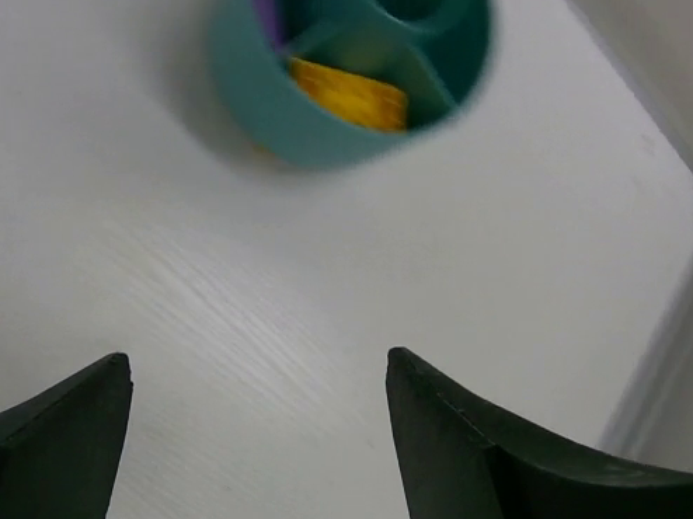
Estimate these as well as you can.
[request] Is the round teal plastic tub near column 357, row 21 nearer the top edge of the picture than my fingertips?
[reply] Yes.
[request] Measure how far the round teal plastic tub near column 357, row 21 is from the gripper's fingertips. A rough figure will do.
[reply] Looks like 19 centimetres.
